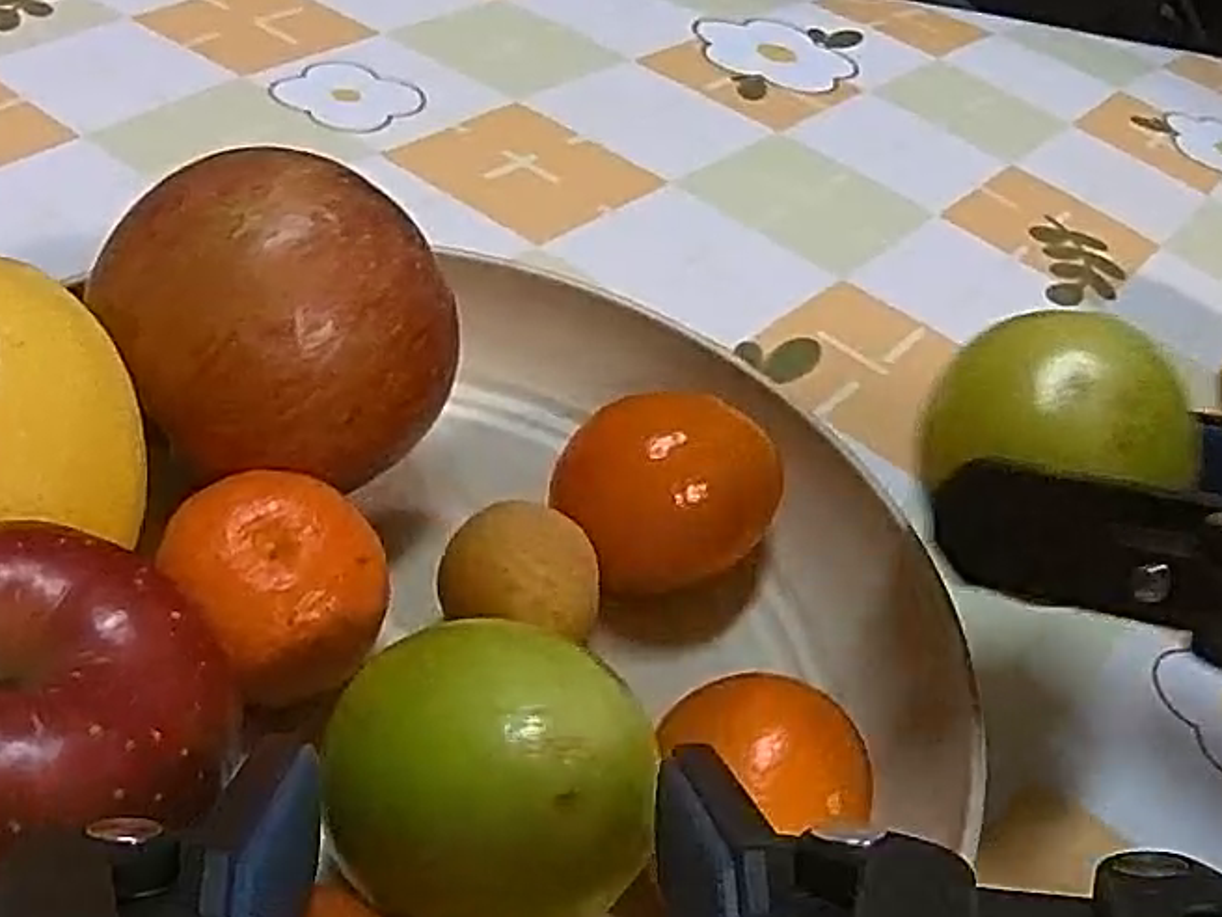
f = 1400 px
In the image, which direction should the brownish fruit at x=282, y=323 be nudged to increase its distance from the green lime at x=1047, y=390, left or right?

left

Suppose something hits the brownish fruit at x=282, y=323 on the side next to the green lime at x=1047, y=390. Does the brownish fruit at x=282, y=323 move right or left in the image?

left

